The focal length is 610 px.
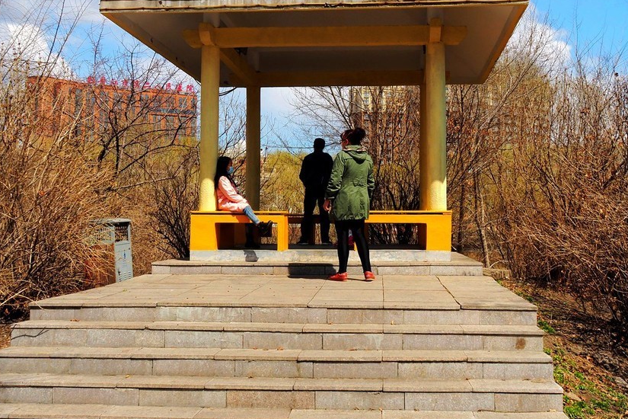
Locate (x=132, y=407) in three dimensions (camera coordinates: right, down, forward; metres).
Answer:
(-1.41, 1.54, 5.03)

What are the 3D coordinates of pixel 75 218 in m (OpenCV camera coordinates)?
(-3.15, 0.10, 8.43)

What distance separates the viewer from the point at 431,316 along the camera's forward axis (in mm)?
5546

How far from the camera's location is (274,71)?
37.0ft

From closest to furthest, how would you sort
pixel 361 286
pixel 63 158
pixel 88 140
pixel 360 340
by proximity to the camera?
1. pixel 360 340
2. pixel 361 286
3. pixel 63 158
4. pixel 88 140

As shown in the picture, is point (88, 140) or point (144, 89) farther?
point (144, 89)

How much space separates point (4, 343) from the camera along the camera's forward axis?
741 cm

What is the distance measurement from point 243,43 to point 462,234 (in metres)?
9.62

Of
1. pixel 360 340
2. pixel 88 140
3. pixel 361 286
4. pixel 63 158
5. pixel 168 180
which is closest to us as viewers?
pixel 360 340

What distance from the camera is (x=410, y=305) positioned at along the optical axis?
5609 mm

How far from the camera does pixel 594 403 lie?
18.4 feet

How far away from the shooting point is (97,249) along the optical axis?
8.93m

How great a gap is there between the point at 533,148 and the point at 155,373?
31.5 feet

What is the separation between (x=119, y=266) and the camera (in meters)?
9.25

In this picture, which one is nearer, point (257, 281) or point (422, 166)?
point (257, 281)

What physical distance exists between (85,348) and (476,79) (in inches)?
319

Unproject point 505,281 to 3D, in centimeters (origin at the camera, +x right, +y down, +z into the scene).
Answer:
(359, 135, 1139)

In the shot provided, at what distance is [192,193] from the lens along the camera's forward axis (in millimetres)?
14657

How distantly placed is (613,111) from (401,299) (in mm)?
7178

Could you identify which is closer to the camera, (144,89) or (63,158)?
(63,158)

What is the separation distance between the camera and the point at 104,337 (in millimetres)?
5671

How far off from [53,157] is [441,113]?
5168 mm

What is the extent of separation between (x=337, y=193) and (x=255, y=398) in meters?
2.77
